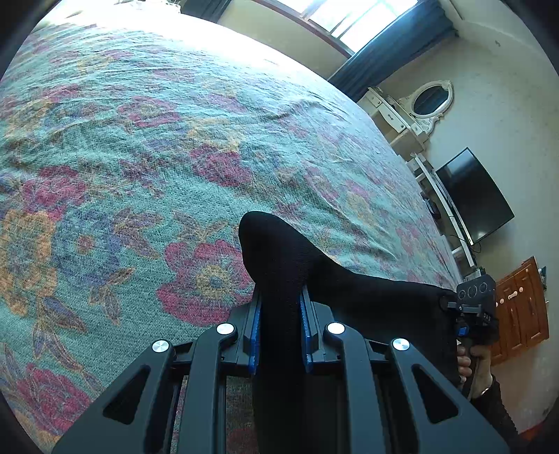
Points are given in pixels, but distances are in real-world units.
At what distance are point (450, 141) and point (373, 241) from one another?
8.512 feet

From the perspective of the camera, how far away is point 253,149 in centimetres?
24.8

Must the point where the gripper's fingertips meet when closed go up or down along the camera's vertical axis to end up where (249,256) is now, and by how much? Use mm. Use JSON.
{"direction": "up", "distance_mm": 22}

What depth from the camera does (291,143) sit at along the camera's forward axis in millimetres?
317

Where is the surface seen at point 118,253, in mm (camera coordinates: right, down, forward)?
(-104, 13, 110)

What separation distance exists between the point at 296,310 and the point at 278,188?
165 millimetres

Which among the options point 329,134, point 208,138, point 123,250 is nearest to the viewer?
point 123,250

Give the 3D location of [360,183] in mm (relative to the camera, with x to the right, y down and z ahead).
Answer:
(170, -106, 418)

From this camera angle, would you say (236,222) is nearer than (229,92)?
Yes

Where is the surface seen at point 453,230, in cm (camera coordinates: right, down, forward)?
(157.4, -3.2, 146.5)

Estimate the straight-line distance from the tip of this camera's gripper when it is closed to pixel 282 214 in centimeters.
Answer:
10.4

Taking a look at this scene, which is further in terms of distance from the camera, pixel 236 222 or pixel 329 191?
pixel 329 191

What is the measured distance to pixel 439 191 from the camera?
161.1cm

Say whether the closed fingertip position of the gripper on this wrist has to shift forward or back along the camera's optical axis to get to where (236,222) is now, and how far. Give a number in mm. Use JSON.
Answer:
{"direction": "forward", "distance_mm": 49}

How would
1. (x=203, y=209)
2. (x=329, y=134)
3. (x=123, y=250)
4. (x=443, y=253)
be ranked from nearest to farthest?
(x=123, y=250) → (x=203, y=209) → (x=329, y=134) → (x=443, y=253)

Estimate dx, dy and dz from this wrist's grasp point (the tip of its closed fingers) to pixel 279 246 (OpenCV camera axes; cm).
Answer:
(0.1, -2.8, -1.5)

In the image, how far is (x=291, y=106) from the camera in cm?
41.7

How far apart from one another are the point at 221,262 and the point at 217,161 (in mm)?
111

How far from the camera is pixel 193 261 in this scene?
0.14 metres

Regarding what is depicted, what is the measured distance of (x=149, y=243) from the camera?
12.6cm

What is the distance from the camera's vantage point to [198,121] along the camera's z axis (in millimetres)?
221

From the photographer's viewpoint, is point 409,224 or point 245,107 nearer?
point 245,107

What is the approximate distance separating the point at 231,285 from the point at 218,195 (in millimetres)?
83

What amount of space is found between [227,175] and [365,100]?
319.1 cm

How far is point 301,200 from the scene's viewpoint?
25.3 cm

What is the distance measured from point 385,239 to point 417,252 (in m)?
0.17

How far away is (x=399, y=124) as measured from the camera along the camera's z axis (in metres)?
1.94
